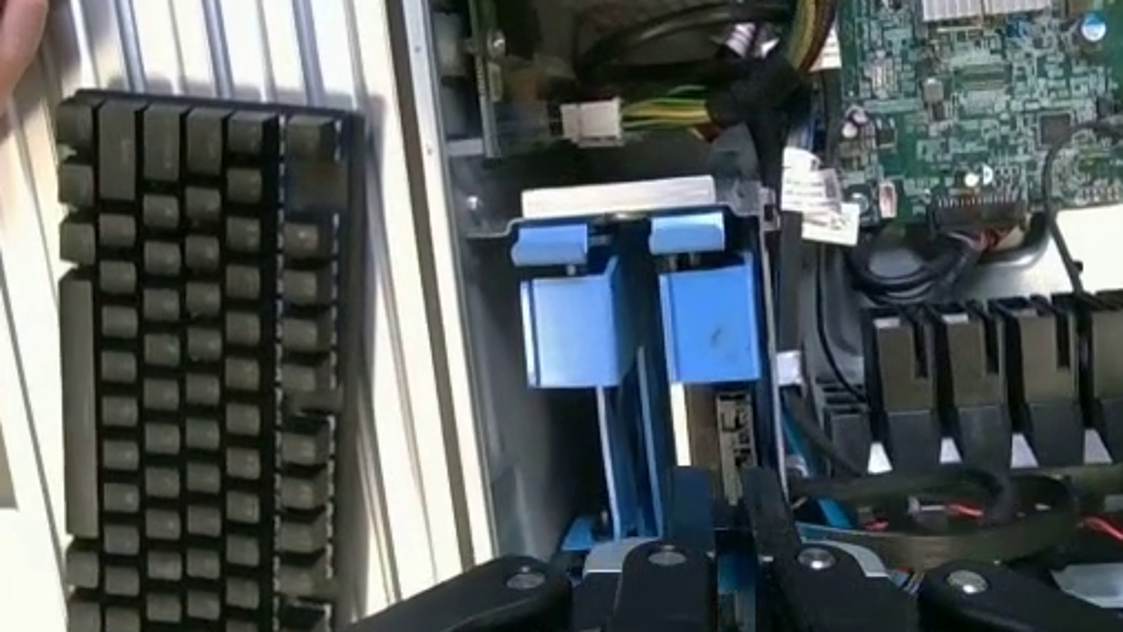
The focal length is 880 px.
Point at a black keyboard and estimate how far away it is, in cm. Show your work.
Pixel: (211, 229)
Endpoints: (65, 415), (340, 415)
Size in pixels = 340 - 65 = 275 px
True size ≈ 11.8 cm
Depth = focal length * true size / size in pixels = 880 * 11.8 / 275 = 37.8 cm
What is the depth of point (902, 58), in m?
0.321
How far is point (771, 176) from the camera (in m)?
0.291
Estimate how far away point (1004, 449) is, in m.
0.255
